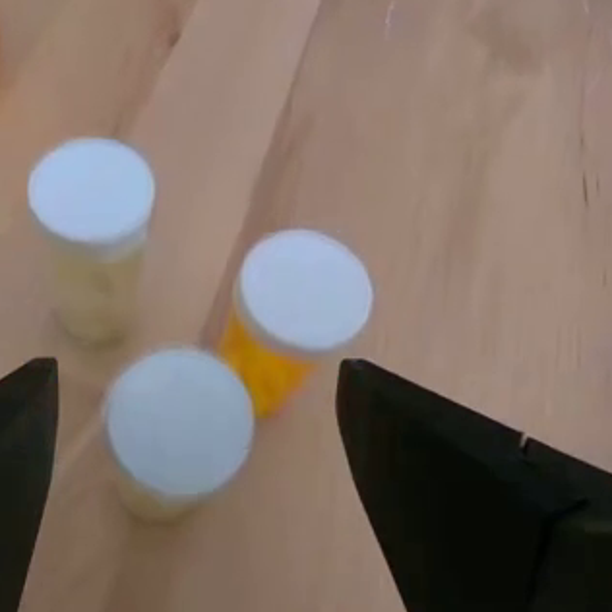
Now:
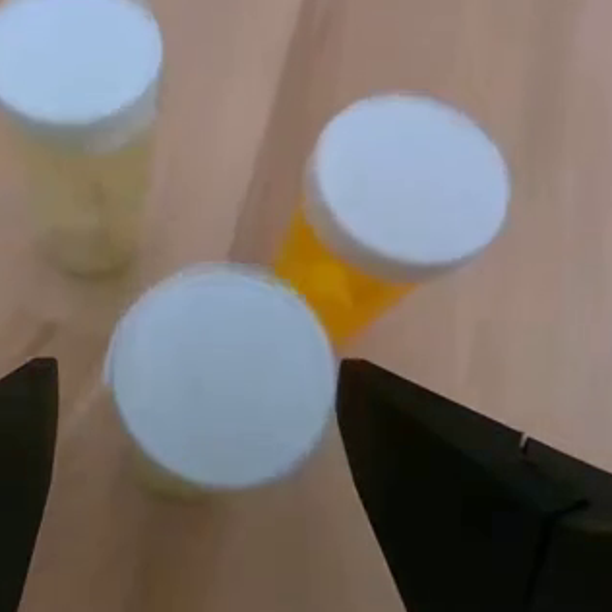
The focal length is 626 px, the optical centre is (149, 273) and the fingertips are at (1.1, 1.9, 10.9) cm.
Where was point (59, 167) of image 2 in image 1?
[77, 268]
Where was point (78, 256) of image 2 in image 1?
[86, 328]
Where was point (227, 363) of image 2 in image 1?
[186, 412]
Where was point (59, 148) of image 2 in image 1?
[78, 256]
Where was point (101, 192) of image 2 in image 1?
[106, 286]
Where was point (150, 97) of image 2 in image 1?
[142, 225]
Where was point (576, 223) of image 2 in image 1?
[471, 316]
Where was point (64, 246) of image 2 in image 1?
[76, 320]
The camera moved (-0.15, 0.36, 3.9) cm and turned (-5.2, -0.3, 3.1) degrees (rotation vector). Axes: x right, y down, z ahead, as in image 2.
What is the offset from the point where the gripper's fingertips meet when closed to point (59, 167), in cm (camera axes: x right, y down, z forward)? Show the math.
Match in image 1: (77, 268)
Lens distortion: small
Corrected for the turn = (77, 268) rotated by (5.2, 0.3, -3.1) degrees = (78, 215)
Parallax in y = 215 - 167 = 48 px
Pixels from centre = 215 - 273 = -58 px
Depth = (focal length · move down - pixels from centre · move ahead) / parallax = (626 · 0.36 - (-58) · 3.9) / 48 = (225.36 - (-226.2)) / 48 = 451.56 / 48 = 9.4 cm
Right of the camera = (x - centre x) · depth / focal length = (59 - 149) · 9.4 / 626 = -1.4 cm
Down from the camera = (y - centre y) · depth / focal length = (167 - 273) · 9.4 / 626 = -1.6 cm
Offset = (right, down, depth) - fingertips = (-1.4, -1.6, 9.4) - (1.1, 1.9, 10.9) = (-2.5, -3.5, -1.5) cm
Would the fingertips close on that exact spot? no
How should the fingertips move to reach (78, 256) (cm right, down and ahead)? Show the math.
Match in image 1: (86, 328)
Lens distortion: small
Corrected for the turn = (86, 328) rotated by (5.2, 0.3, -3.1) degrees = (91, 274)
Parallax in y = 274 - 256 = 18 px
Pixels from centre = 274 - 273 = 1 px
Depth = (focal length · move down - pixels from centre · move ahead) / parallax = (626 · 0.36 - 1 · 3.9) / 18 = (225.36 - 3.9) / 18 = 221.46 / 18 = 12.3 cm
Right of the camera = (x - centre x) · depth / focal length = (78 - 149) · 12.3 / 626 = -1.4 cm
Down from the camera = (y - centre y) · depth / focal length = (256 - 273) · 12.3 / 626 = -0.3 cm
Offset = (right, down, depth) - fingertips = (-1.4, -0.3, 12.3) - (1.1, 1.9, 10.9) = (-2.5, -2.2, 1.4) cm
Would the fingertips close on that exact spot? no
